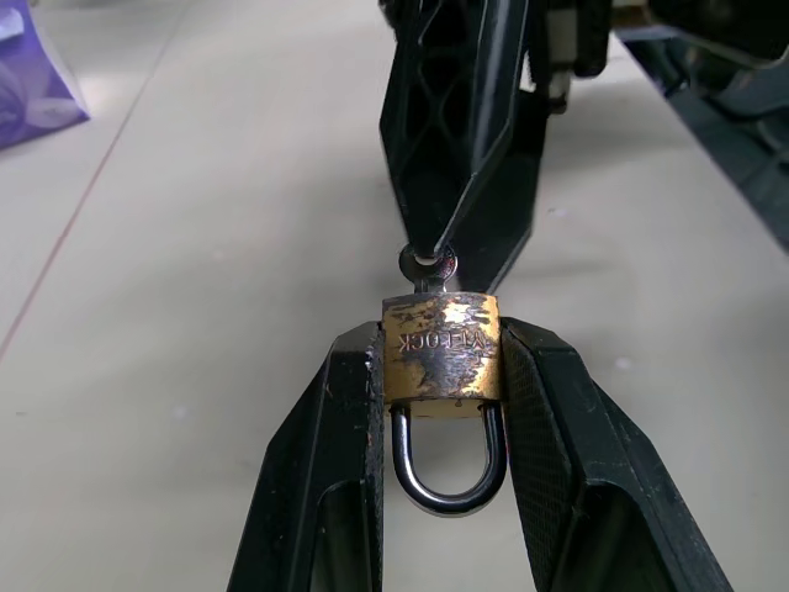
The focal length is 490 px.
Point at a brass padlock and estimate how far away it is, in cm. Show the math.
Position in the image: (441, 357)
Opposite edges: (437, 258), (449, 514)
Size in the image = sqrt((449 - 437)^2 + (514 - 258)^2) = 256 px
Real size ≈ 4.9 cm
Depth = focal length * real size / size in the image = 490 * 4.9 / 256 = 9.4 cm
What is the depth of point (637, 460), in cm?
6.2
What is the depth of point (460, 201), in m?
0.096
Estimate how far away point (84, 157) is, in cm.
33.9
